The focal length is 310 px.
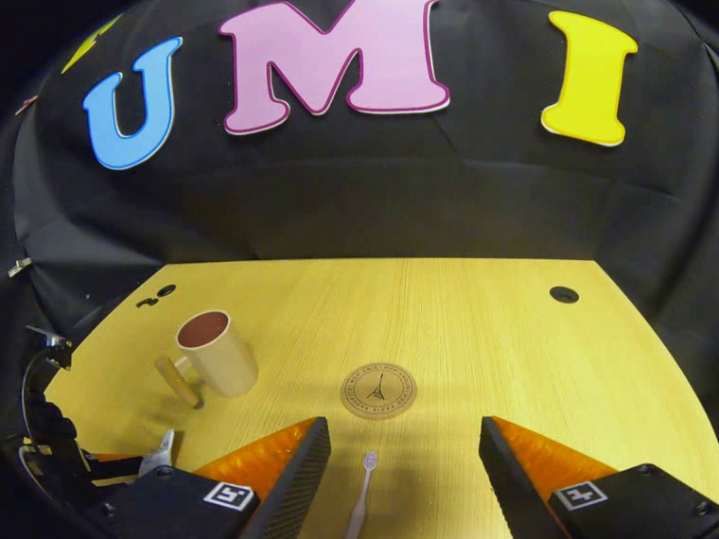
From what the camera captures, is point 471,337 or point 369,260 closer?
point 471,337

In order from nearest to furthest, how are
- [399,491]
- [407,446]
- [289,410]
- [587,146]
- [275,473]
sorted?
1. [275,473]
2. [399,491]
3. [407,446]
4. [289,410]
5. [587,146]

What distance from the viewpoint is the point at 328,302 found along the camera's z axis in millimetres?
492

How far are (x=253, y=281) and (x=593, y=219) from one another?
2.265ft

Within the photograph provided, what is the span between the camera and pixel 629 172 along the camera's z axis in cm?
37.2

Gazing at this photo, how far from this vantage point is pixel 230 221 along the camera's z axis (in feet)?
1.933

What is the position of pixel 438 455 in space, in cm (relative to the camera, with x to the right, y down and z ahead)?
(6.9, 19.6, 22.9)

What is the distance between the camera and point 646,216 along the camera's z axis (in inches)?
15.99

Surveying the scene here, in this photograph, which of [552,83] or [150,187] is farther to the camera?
[150,187]

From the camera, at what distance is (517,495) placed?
0.223 feet

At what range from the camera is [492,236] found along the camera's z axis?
1.759 feet

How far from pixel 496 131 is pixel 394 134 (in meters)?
0.163

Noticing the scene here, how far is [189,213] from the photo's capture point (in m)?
0.578

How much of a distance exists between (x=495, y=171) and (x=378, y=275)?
0.960ft

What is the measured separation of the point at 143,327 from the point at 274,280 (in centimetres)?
30.1

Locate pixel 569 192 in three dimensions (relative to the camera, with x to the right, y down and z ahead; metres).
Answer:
(0.368, -0.167, 0.440)

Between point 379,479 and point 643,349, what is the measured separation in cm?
42.4

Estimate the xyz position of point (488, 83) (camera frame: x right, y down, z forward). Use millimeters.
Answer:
(182, -329, 354)

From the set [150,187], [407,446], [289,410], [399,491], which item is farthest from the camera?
[150,187]

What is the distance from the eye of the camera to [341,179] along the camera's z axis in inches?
19.81

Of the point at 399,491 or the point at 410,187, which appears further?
the point at 410,187

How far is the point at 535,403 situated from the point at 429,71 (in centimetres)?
51.9

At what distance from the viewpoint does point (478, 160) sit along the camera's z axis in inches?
17.49
